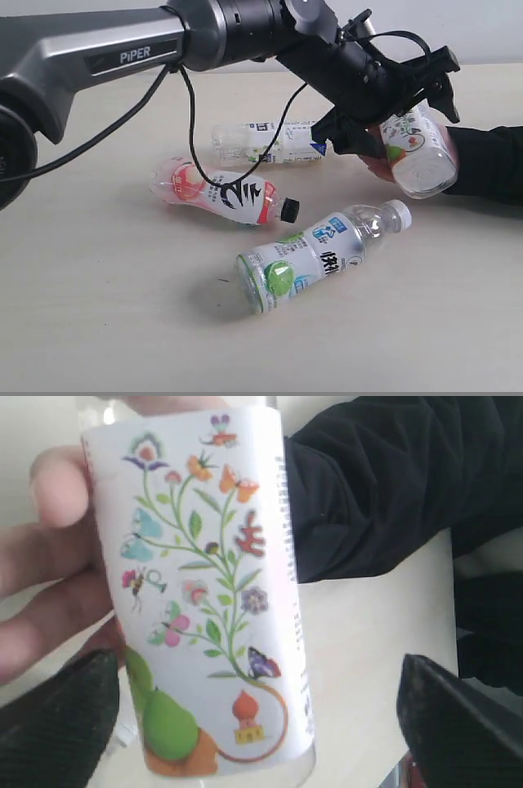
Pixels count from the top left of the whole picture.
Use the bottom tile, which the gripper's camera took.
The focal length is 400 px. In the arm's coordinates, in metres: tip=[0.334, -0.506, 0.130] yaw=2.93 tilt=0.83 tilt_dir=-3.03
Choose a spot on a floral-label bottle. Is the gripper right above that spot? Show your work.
Floral-label bottle: pixel (213, 584)
Going straight down, the gripper lands at: (265, 681)
Gap right in the picture ≈ -0.015 m
Gap up in the picture ≈ 0.031 m
Picture right, in the arm's axes = (cos(yaw), sin(yaw)) = (cos(2.93), sin(2.93)) = (-0.978, 0.210)
Picture up, in the arm's axes = (-sin(yaw), cos(yaw)) = (-0.210, -0.978)
Move = gap right · picture right + gap up · picture up = -0.015 · (-0.978, 0.210) + 0.031 · (-0.210, -0.978) = (0.008, -0.033) m
New position = tip + move = (0.334, -0.506) + (0.008, -0.033) = (0.342, -0.539) m
Distance to move = √(0.008² + (-0.033)²) = 0.034 m
Lined up (within 0.02 m)? 0.034 ≥ 0.02, so no
